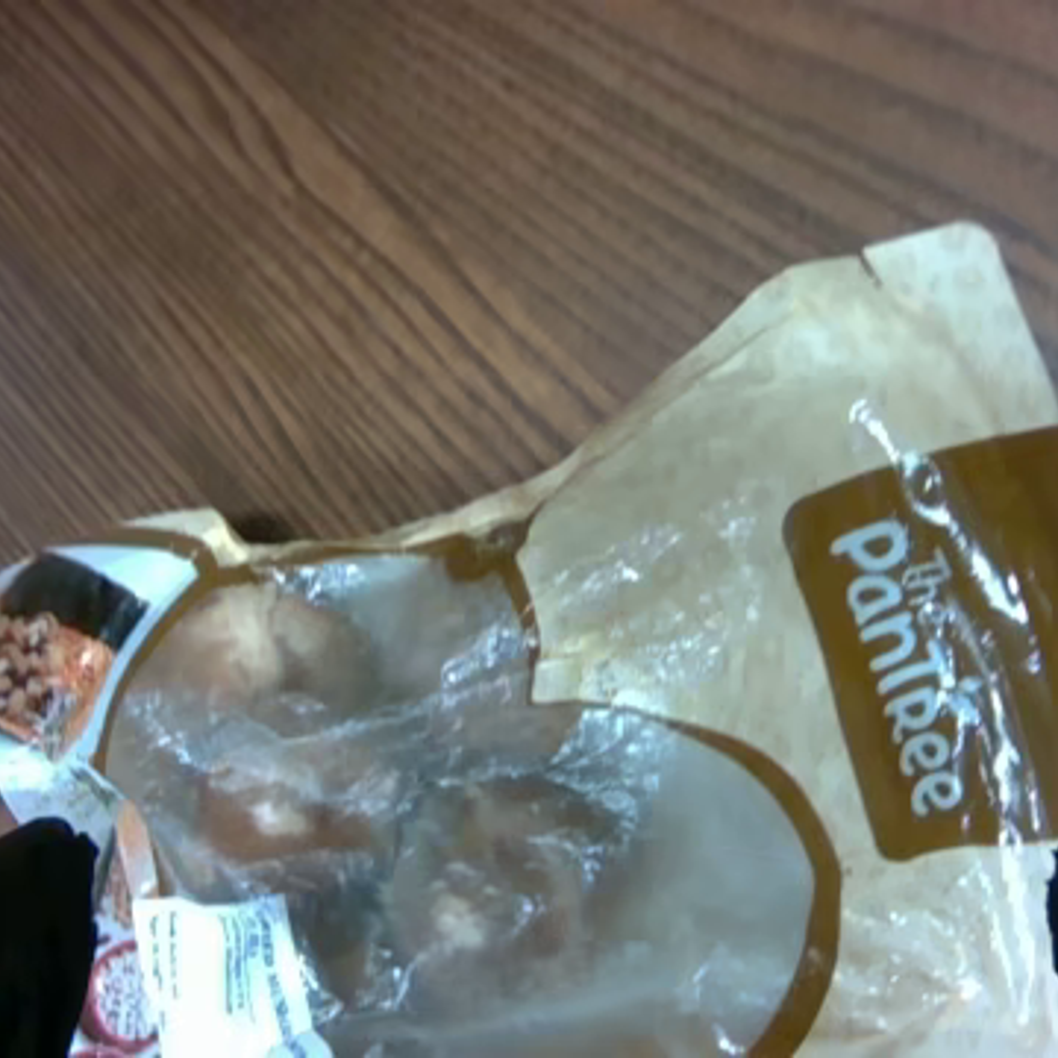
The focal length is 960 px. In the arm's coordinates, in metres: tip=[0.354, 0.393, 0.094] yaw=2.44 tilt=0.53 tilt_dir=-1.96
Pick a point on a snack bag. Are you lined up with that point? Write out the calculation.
Snack bag: pixel (609, 765)
Going straight down, the gripper lands at: (670, 757)
Error right in the image ≈ -0.011 m
Error up in the image ≈ -0.001 m
Image right, in the arm's axes = (cos(yaw), sin(yaw)) = (cos(2.44), sin(2.44)) = (-0.764, 0.645)
Image up, in the arm's axes = (-sin(yaw), cos(yaw)) = (-0.645, -0.764)
Move = error right × image right + error up × image up = -0.011 × (-0.764, 0.645) + (-0.001) × (-0.645, -0.764) = (0.009, -0.006) m
Target = tip + move = (0.354, 0.393) + (0.009, -0.006) = (0.363, 0.387) m
Distance to move = √(0.009² + (-0.006)²) = 0.011 m
Lined up (within 0.02 m)? 0.011 < 0.02, so yes
